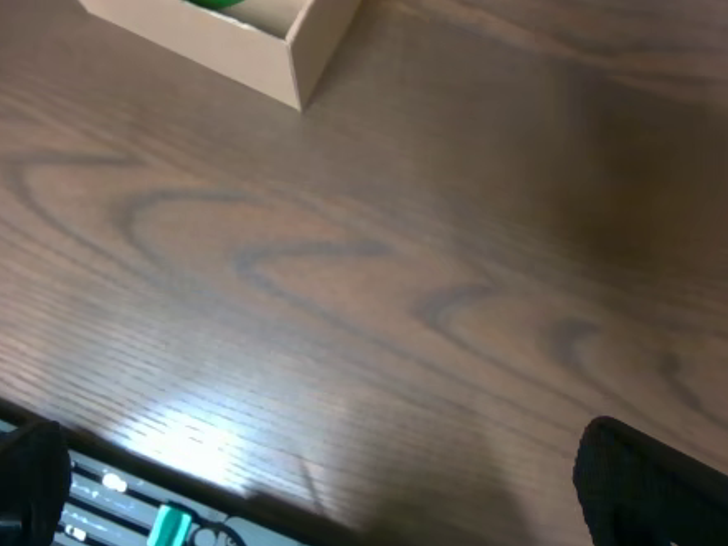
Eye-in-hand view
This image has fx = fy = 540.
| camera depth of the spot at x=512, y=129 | 40.5 cm |
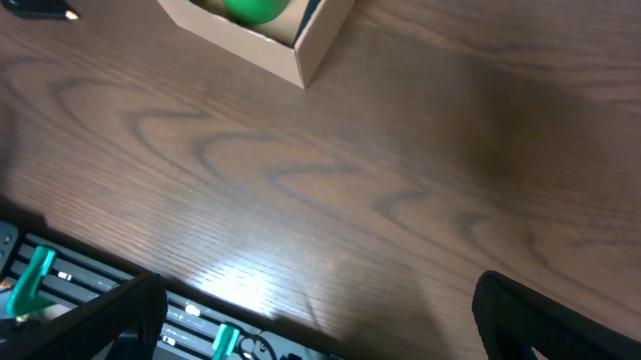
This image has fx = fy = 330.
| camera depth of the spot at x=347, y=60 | 40.6 cm |
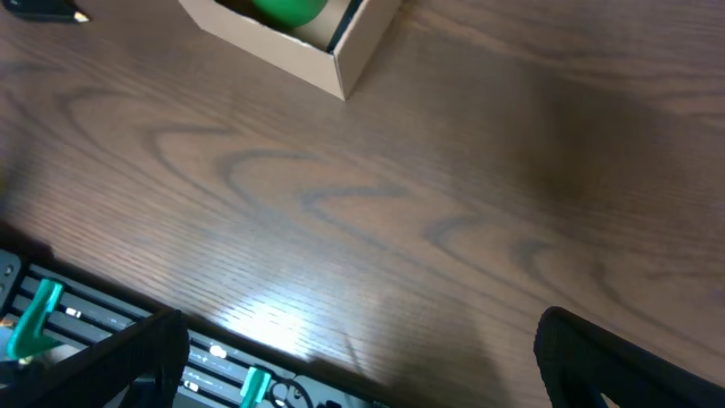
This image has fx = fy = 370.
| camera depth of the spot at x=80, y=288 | 37.2 cm |
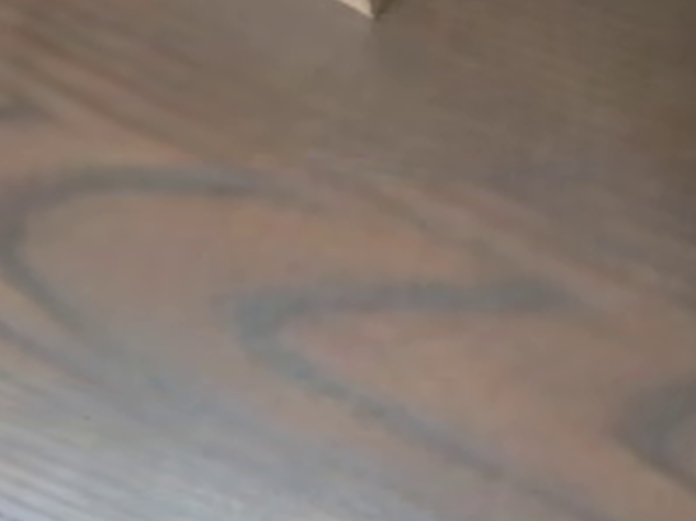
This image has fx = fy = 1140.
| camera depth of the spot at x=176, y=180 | 40.7 cm |
